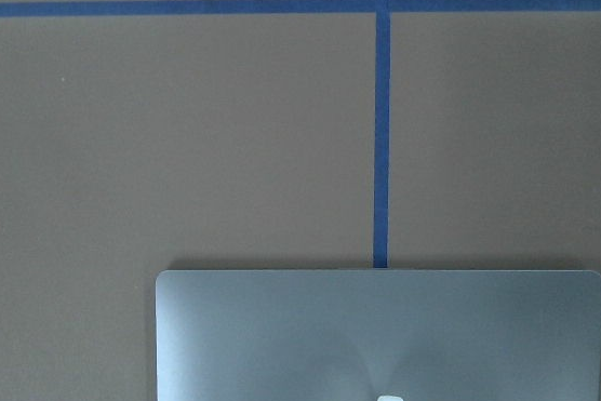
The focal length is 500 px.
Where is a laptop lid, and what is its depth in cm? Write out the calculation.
Location: (358, 348)
Edges: (157, 368), (599, 368)
Span in the image = 599 - 157 = 442 px
True span ≈ 30.4 cm
Distance = focal length · true span / span in the image = 500 · 30.4 / 442 = 34.4 cm
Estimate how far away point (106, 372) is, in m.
0.36
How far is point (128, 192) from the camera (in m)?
0.35
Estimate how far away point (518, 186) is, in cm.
34.3
